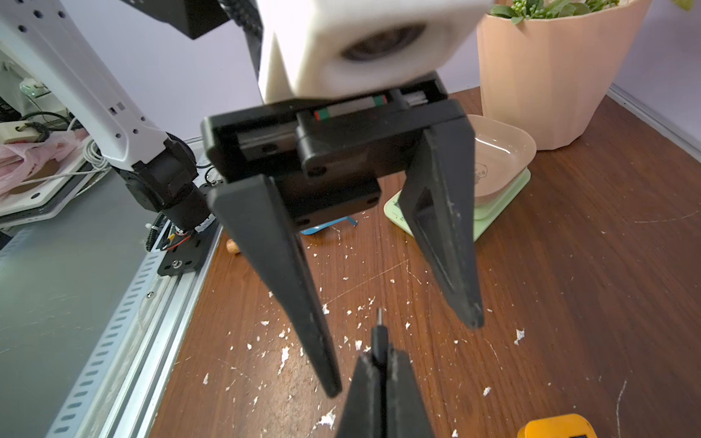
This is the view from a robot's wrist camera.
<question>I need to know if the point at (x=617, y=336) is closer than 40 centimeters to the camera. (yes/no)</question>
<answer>yes</answer>
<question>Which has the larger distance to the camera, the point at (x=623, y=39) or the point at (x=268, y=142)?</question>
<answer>the point at (x=623, y=39)</answer>
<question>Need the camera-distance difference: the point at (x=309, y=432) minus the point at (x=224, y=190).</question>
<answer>17.6 centimeters</answer>
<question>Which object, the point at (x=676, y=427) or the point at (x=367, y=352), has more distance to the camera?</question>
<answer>the point at (x=676, y=427)</answer>
